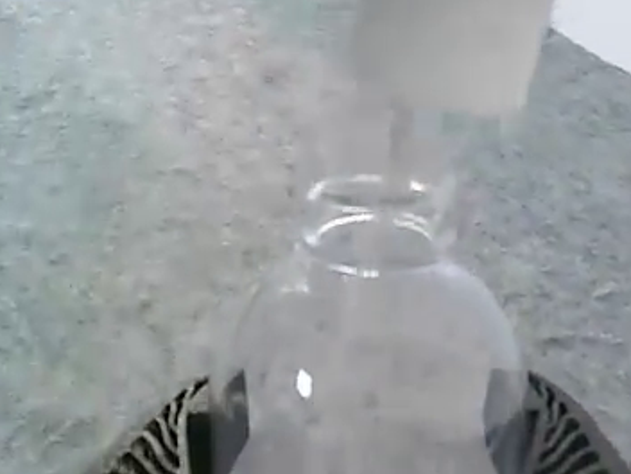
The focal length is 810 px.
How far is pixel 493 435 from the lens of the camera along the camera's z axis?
121mm

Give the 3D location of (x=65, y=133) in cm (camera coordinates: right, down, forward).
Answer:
(-11.1, -4.6, 37.5)

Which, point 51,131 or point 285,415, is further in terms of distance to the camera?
point 51,131

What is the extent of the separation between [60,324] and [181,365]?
47 mm

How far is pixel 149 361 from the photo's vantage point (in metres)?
0.294

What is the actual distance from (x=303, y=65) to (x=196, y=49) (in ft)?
0.184

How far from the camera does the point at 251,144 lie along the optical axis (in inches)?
15.05

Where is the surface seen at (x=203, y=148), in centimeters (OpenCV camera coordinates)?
(-5.1, -4.0, 37.5)

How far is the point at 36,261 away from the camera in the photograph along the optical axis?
323mm

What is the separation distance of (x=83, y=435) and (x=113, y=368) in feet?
0.087

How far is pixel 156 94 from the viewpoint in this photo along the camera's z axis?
39.9cm

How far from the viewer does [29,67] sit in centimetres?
40.9

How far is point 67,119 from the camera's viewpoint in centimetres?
38.1

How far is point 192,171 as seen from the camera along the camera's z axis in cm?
36.3

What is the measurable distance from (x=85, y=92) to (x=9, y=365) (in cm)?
15.5

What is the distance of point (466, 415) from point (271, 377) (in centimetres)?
3.0

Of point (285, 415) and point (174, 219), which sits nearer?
point (285, 415)

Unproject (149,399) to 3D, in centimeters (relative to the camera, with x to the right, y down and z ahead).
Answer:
(-5.6, 5.5, 28.3)

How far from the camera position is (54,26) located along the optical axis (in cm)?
43.5
